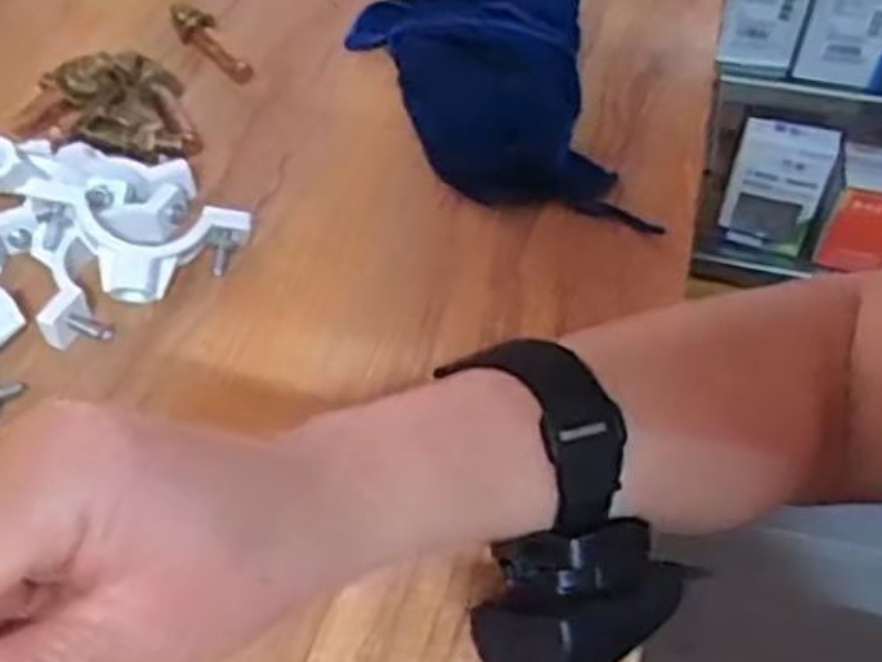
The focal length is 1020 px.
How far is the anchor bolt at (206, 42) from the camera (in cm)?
53.0
